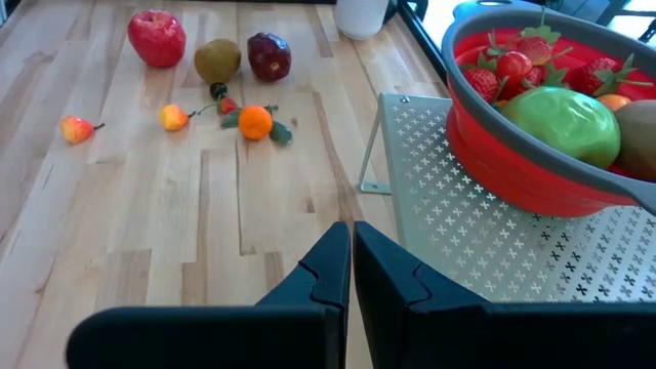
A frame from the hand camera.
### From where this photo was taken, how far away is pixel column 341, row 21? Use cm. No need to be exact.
62 centimetres

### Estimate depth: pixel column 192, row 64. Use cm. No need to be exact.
53 centimetres

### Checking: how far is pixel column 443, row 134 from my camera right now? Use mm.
294 millimetres

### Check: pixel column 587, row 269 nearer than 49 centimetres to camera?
Yes

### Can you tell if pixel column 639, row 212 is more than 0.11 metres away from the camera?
Yes

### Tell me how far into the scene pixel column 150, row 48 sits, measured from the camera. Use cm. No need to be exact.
48 centimetres

